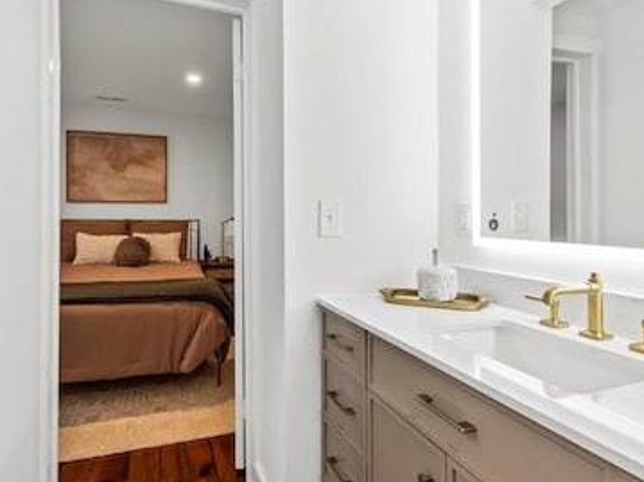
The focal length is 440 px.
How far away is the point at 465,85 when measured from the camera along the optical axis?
160 centimetres

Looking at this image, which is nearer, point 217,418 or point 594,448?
point 594,448

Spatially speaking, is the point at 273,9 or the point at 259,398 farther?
the point at 259,398

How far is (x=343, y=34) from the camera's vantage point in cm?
153

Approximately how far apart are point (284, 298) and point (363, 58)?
2.99ft

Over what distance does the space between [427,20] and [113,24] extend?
87.2 inches

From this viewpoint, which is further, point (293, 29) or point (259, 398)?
point (259, 398)

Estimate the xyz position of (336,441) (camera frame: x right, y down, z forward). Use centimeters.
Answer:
(4, 64, 147)

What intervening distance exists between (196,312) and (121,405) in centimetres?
71

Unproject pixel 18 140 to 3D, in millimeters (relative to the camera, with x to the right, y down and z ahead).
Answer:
(-959, -319, 1299)

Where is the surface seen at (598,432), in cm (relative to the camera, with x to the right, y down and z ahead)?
(36, 25, 62)

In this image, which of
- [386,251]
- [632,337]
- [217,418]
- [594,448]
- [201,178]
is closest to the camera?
[594,448]

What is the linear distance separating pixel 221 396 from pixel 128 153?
332 centimetres

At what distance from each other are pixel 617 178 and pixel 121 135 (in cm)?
499

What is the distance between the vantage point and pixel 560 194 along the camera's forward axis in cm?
135

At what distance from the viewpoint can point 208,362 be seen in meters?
3.53

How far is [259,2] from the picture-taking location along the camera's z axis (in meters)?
1.77

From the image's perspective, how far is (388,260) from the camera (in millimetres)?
1670

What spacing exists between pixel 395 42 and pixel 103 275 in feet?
10.4

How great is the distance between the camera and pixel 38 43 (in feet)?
4.88

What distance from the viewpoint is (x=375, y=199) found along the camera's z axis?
1635 millimetres

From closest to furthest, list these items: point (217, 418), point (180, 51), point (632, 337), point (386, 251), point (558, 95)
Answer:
point (632, 337), point (558, 95), point (386, 251), point (217, 418), point (180, 51)

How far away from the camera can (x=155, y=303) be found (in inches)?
117
